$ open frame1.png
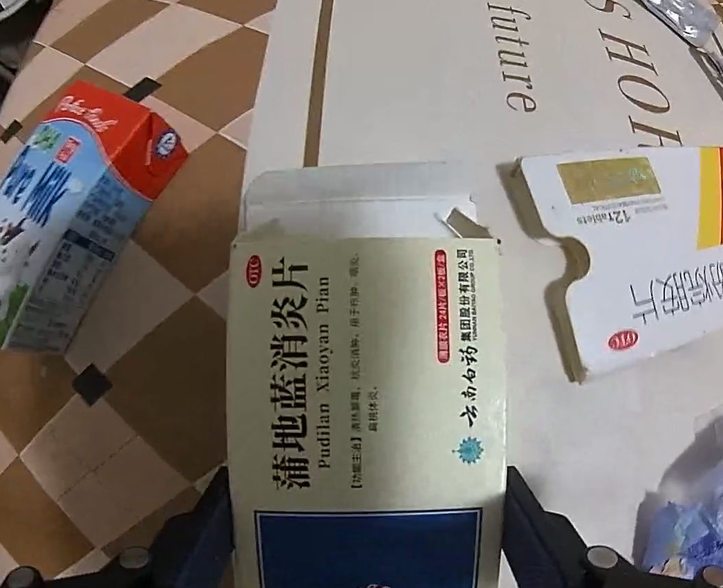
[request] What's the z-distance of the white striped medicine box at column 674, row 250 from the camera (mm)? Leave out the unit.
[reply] 127
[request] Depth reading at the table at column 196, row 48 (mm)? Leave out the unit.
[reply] 150
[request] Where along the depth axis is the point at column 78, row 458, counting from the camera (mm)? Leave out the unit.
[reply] 118
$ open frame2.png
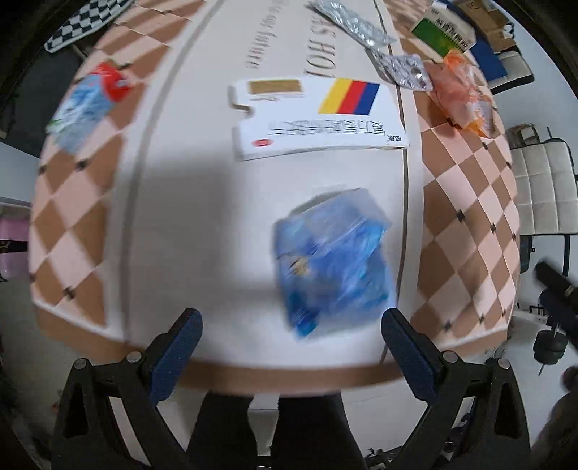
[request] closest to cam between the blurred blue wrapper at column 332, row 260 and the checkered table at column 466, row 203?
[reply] blurred blue wrapper
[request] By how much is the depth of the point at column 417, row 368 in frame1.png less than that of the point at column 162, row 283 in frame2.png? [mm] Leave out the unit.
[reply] 44
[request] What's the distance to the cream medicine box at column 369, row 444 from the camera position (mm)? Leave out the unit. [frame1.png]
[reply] 95
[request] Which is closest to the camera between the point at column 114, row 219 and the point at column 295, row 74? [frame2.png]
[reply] point at column 114, row 219
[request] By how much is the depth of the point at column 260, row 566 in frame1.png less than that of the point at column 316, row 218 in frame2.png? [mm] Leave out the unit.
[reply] 63
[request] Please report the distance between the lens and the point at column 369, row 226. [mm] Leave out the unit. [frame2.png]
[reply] 145
